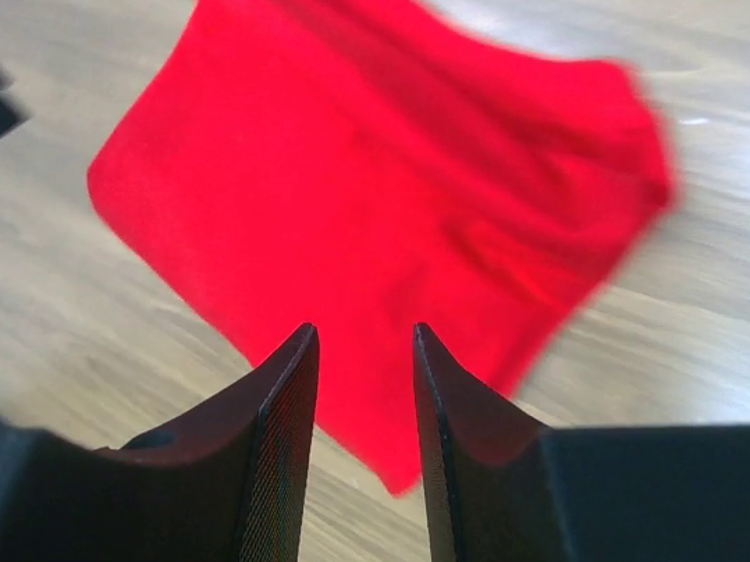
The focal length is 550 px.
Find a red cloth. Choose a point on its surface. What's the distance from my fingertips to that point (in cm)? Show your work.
Where the fingertips would meet: at (362, 335), depth ≈ 14.9 cm
Red cloth: at (361, 170), depth ≈ 25.8 cm
Forward = object depth - fingertip depth = 25.8 - 14.9 = 10.9 cm
Right of the fingertips ≈ -0.5 cm
Down from the fingertips ≈ -6.3 cm
Straight-line distance = sqrt(forward^2 + right^2 + down^2) = sqrt(10.9^2 + (-0.5)^2 + (-6.3)^2) = 12.6 cm
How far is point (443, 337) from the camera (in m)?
0.249
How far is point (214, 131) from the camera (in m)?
0.278
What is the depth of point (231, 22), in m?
0.272
